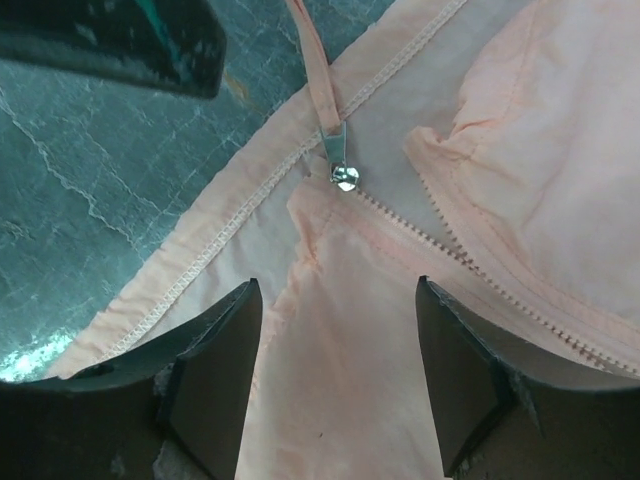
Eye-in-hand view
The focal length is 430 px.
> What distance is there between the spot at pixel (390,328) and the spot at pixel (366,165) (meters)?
0.068 meters.
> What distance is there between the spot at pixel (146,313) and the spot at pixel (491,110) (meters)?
0.162 meters.
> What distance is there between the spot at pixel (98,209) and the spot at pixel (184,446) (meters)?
0.153 meters.
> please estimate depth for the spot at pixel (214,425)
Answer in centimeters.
9.6 centimeters.
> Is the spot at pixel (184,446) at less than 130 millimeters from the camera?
Yes.
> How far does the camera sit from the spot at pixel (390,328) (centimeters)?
17.4 centimeters.
